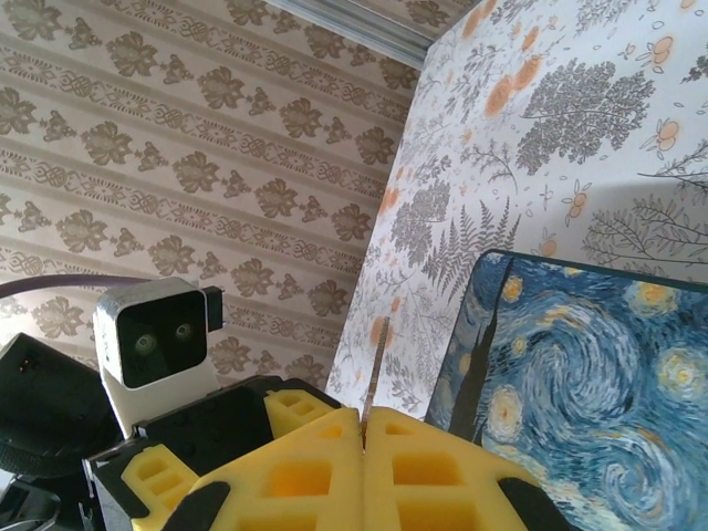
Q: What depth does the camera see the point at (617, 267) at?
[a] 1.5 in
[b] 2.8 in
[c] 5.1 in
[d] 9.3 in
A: d
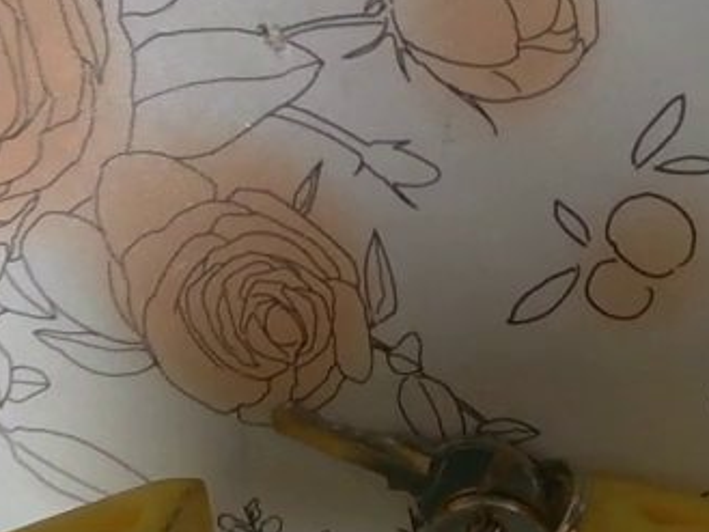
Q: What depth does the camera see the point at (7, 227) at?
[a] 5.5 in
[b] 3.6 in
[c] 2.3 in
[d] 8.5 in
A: b
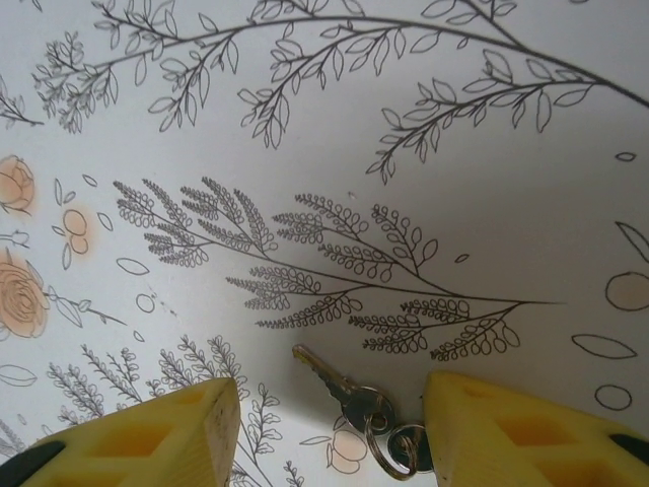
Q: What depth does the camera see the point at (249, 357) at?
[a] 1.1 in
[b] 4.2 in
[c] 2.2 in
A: b
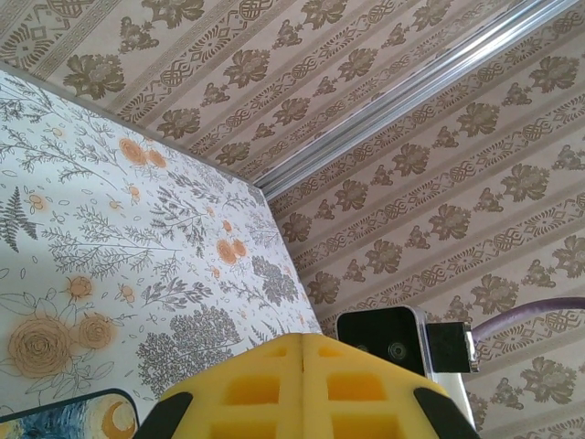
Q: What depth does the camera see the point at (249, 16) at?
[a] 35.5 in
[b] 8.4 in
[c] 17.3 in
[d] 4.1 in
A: c
